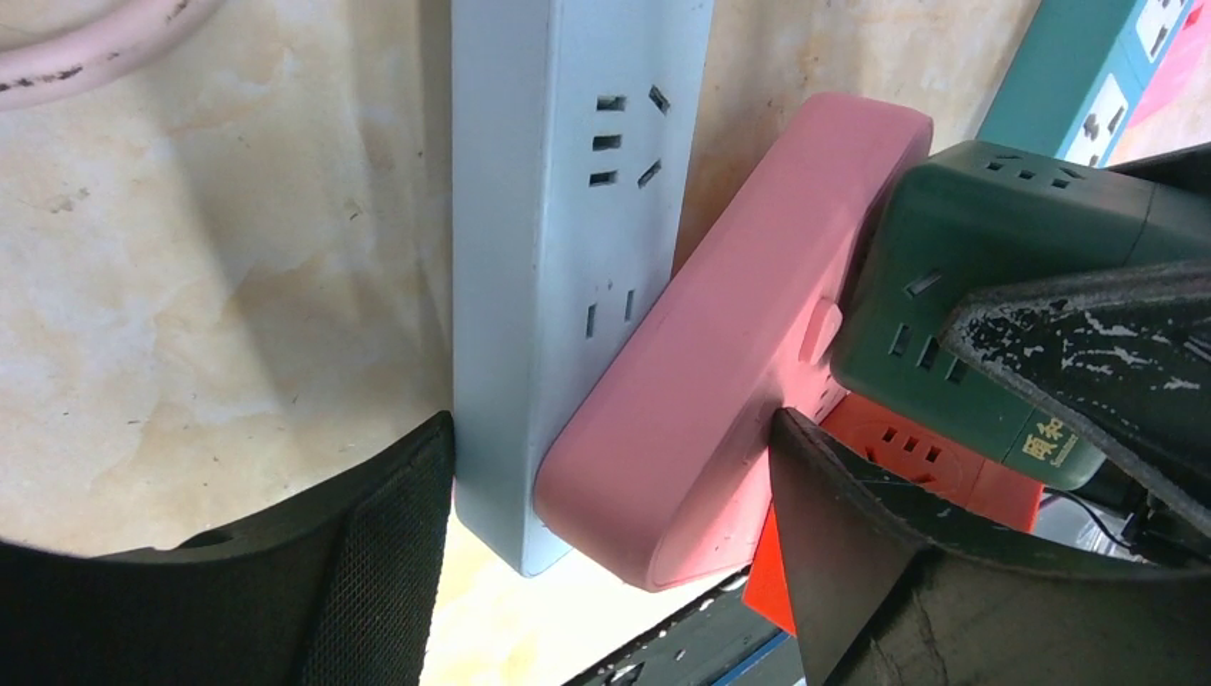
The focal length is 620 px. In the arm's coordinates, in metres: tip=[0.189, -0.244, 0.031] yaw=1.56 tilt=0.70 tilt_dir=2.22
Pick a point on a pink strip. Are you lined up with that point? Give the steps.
Pink strip: pixel (729, 356)
Where the gripper would land if it went straight down: (615, 423)
Error right in the picture ≈ 0.012 m
Error up in the picture ≈ 0.025 m
Picture right, in the arm's axes = (cos(yaw), sin(yaw)) = (cos(1.56), sin(1.56)) = (0.011, 1.000)
Picture up, in the arm's axes = (-sin(yaw), cos(yaw)) = (-1.000, 0.011)
Move = error right × picture right + error up × picture up = 0.012 × (0.011, 1.000) + 0.025 × (-1.000, 0.011) = (-0.025, 0.012) m
New position = tip + move = (0.189, -0.244) + (-0.025, 0.012) = (0.164, -0.232) m
Distance to move = √((-0.025)² + 0.012²) = 0.028 m
Lined up (within 0.02 m)? 0.028 ≥ 0.02, so no
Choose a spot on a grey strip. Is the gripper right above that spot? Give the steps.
Grey strip: pixel (571, 215)
Where the gripper would land if it went straight down: (615, 423)
Error right in the picture ≈ -0.017 m
Error up in the picture ≈ 0.055 m
Picture right, in the arm's axes = (cos(yaw), sin(yaw)) = (cos(1.56), sin(1.56)) = (0.011, 1.000)
Picture up, in the arm's axes = (-sin(yaw), cos(yaw)) = (-1.000, 0.011)
Move = error right × picture right + error up × picture up = -0.017 × (0.011, 1.000) + 0.055 × (-1.000, 0.011) = (-0.055, -0.016) m
New position = tip + move = (0.189, -0.244) + (-0.055, -0.016) = (0.134, -0.260) m
Distance to move = √((-0.055)² + (-0.016)²) = 0.057 m
Lined up (within 0.02 m)? 0.057 ≥ 0.02, so no
